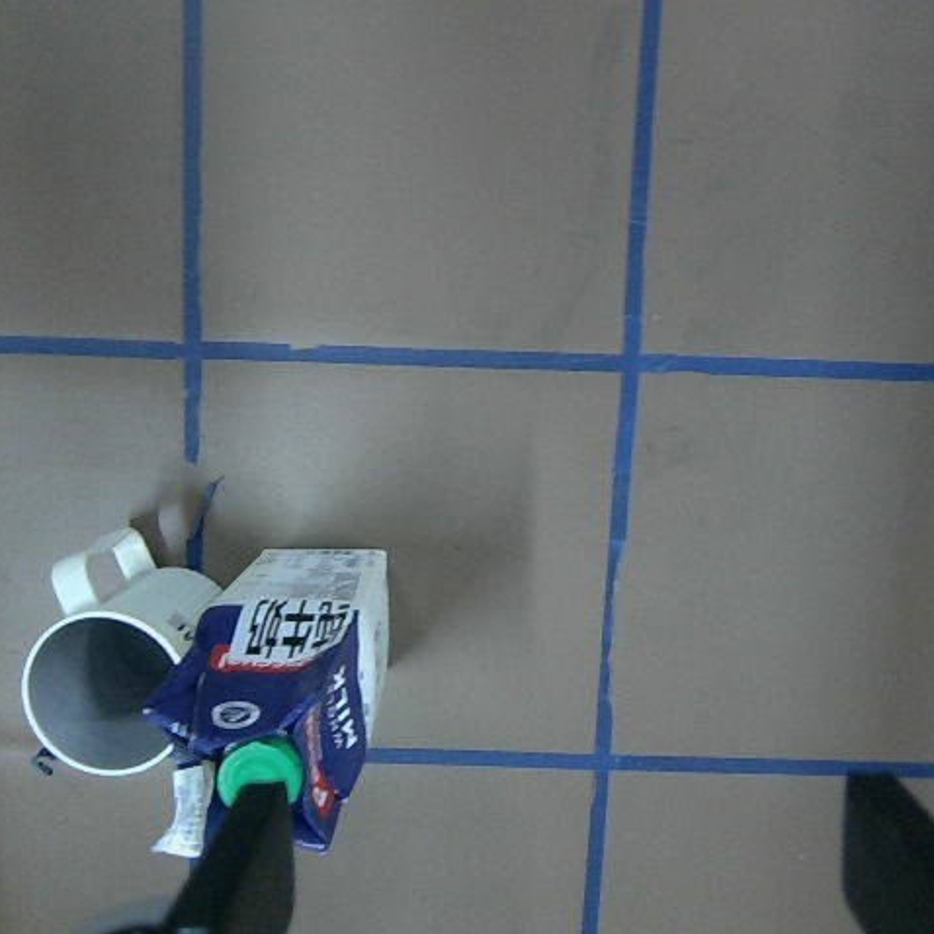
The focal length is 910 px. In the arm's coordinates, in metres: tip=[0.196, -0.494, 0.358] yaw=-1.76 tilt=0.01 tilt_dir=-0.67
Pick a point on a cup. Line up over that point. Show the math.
Cup: at (131, 610)
Where the gripper would land: (513, 507)
Gap right in the picture ≈ -0.188 m
Gap up in the picture ≈ -0.035 m
Picture right, in the arm's axes = (cos(yaw), sin(yaw)) = (cos(-1.76), sin(-1.76)) = (-0.188, -0.982)
Picture up, in the arm's axes = (-sin(yaw), cos(yaw)) = (0.982, -0.188)
Move = gap right × picture right + gap up × picture up = -0.188 × (-0.188, -0.982) + (-0.035) × (0.982, -0.188) = (0.001, 0.191) m
Goal = tip + move = (0.196, -0.494) + (0.001, 0.191) = (0.197, -0.303) m
Distance to move = √(0.001² + 0.191²) = 0.191 m
Lined up to begin with (within 0.02 m)? 0.191 ≥ 0.02, so no
